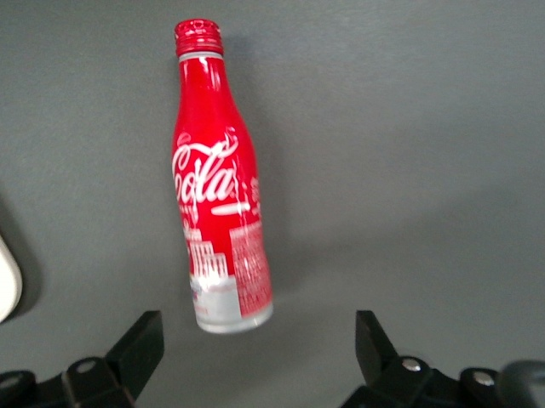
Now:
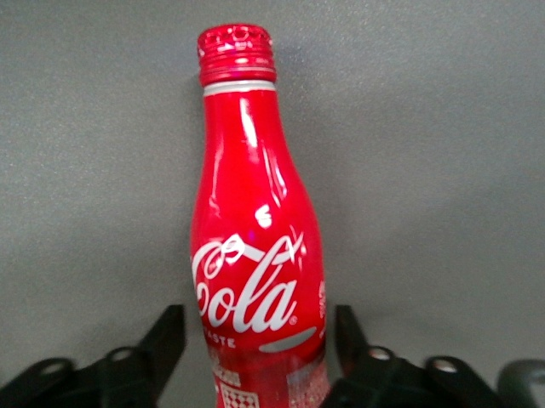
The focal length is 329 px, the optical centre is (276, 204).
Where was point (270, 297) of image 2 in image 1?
[217, 178]
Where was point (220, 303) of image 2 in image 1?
[188, 184]
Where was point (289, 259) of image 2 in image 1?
[228, 155]
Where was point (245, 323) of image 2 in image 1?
[202, 194]
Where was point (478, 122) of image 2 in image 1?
[366, 85]
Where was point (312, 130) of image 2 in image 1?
[254, 91]
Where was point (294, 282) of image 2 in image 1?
[231, 170]
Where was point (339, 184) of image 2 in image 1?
[273, 127]
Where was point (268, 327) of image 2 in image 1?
[217, 198]
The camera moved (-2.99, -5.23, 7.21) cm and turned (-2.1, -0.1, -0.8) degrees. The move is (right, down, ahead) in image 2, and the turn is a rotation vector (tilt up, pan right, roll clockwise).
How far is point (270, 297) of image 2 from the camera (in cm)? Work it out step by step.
Same point in image 1: (217, 178)
Lens distortion: small
Without the rotation = (217, 178) rotated by (2.1, 0.1, 0.8) degrees = (218, 165)
Disparity in y = 165 - 297 = -132 px
Pixels from centre = 165 - 204 = -39 px
Depth = (focal length * move down - pixels from centre * move ahead) / disparity = (329 * (-5.23) - (-39) * 7.21) / (-132) = (-1720.67 - (-281.19)) / (-132) = -1439.48 / (-132) = 10.9 cm
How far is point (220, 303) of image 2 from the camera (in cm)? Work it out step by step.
Same point in image 1: (188, 184)
Lens distortion: small
Without the rotation = (188, 184) rotated by (2.1, 0.1, 0.8) degrees = (189, 171)
Disparity in y = 171 - 303 = -132 px
Pixels from centre = 171 - 204 = -33 px
Depth = (focal length * move down - pixels from centre * move ahead) / disparity = (329 * (-5.23) - (-33) * 7.21) / (-132) = (-1720.67 - (-237.93)) / (-132) = -1482.74 / (-132) = 11.2 cm
